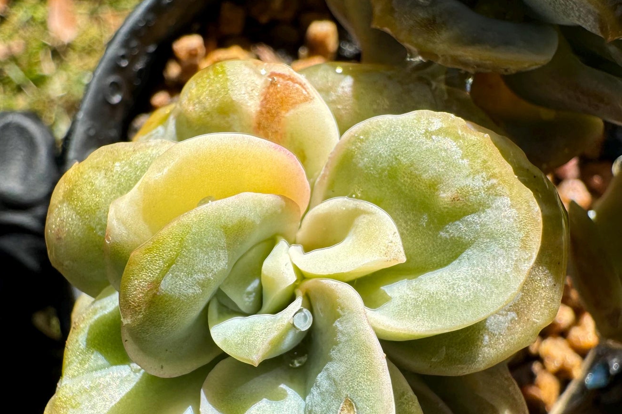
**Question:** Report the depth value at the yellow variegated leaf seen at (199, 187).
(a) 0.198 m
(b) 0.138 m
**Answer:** a

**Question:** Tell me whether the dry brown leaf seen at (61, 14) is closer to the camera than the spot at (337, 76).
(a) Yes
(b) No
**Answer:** b

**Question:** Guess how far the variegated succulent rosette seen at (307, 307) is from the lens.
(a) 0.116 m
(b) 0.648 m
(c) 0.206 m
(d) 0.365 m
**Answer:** c

